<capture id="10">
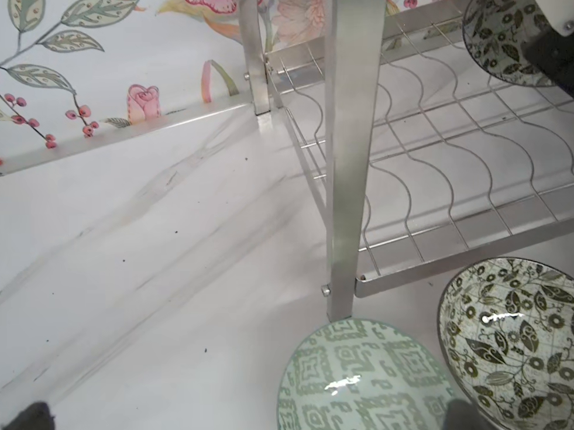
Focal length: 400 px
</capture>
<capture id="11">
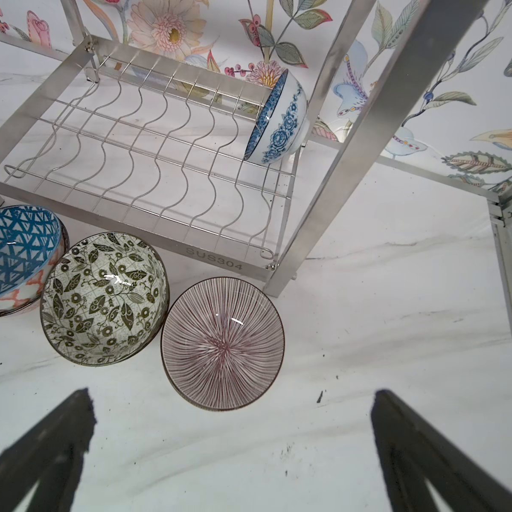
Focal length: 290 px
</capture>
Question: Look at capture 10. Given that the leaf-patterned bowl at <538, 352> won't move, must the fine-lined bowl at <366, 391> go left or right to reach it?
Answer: right

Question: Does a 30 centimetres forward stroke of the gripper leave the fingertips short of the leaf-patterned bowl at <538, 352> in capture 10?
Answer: No.

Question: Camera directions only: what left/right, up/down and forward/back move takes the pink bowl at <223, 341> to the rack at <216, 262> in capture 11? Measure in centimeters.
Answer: left: 0.8, up: 7.8 and forward: 1.9

